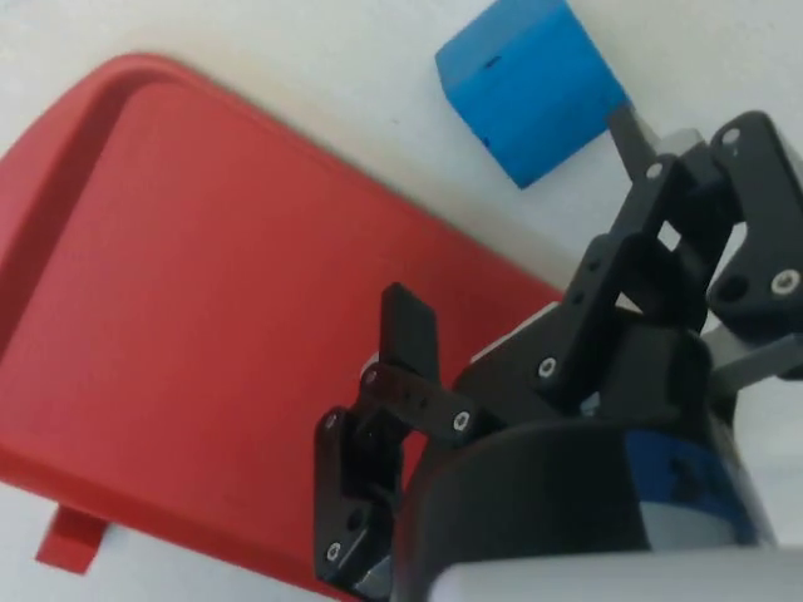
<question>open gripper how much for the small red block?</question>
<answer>Around 2.9 centimetres.</answer>
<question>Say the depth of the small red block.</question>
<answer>Around 42.3 centimetres.</answer>
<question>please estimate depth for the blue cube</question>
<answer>Around 26.3 centimetres.</answer>
